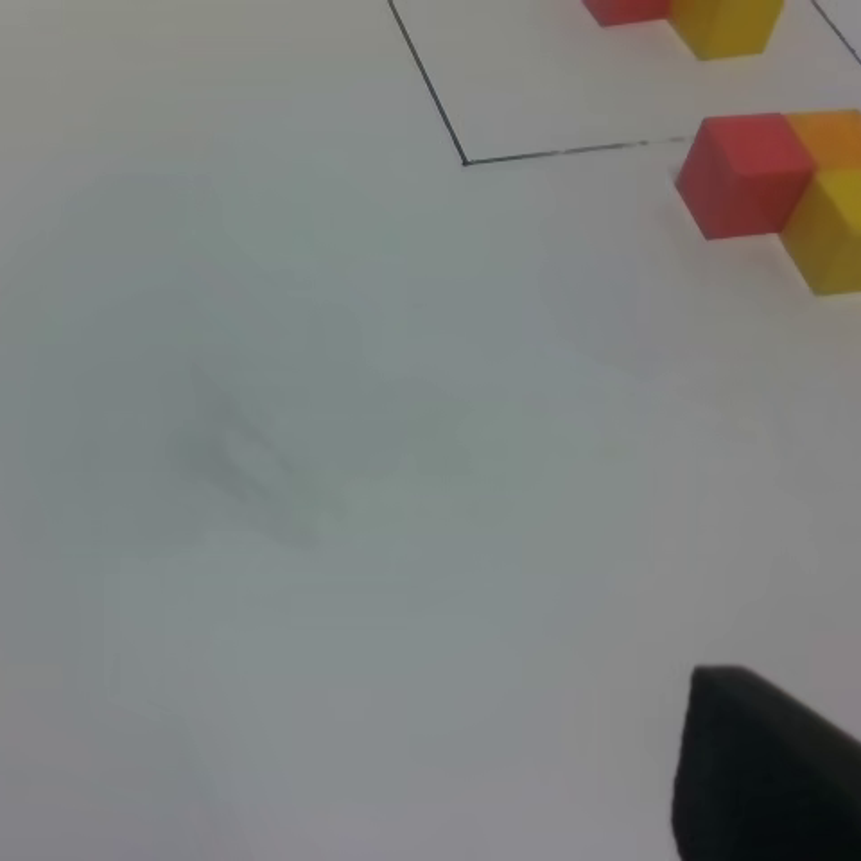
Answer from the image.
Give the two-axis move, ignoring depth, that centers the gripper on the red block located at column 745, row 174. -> right: 17.1 cm, up: 0.2 cm
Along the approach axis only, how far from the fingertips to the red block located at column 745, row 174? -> 33.0 cm
